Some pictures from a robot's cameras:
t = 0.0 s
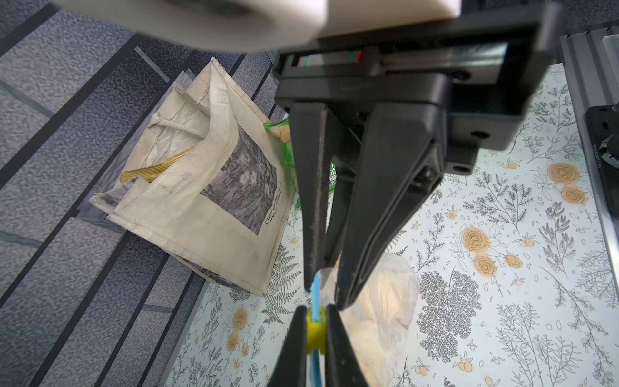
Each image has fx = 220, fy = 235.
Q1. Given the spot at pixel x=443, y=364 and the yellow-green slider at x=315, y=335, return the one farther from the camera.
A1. The spot at pixel x=443, y=364.

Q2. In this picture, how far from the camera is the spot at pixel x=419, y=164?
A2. 80mm.

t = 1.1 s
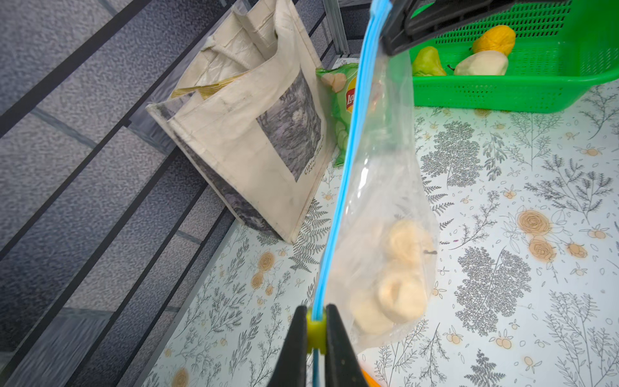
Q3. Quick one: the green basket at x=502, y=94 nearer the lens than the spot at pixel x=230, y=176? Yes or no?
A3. No.

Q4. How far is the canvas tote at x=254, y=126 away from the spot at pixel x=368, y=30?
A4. 276mm.

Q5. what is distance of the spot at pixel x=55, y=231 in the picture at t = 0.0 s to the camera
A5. 350mm.

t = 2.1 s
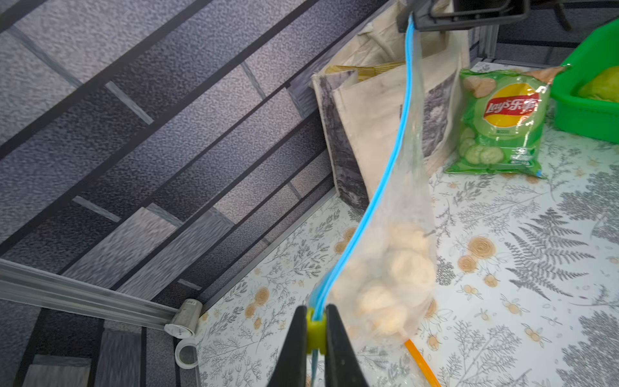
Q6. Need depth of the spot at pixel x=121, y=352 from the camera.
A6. 434mm.

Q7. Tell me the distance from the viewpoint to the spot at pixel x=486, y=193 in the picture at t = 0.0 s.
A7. 401mm.

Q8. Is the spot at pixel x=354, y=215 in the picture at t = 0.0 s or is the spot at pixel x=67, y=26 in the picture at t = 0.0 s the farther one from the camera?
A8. The spot at pixel x=67, y=26 in the picture at t = 0.0 s.

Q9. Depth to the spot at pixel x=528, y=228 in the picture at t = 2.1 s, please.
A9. 389mm.

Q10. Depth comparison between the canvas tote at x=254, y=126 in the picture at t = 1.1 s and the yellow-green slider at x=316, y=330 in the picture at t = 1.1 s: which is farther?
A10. The canvas tote.

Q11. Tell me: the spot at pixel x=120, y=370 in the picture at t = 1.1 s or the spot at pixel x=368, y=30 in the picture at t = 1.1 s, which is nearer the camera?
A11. The spot at pixel x=368, y=30 in the picture at t = 1.1 s.

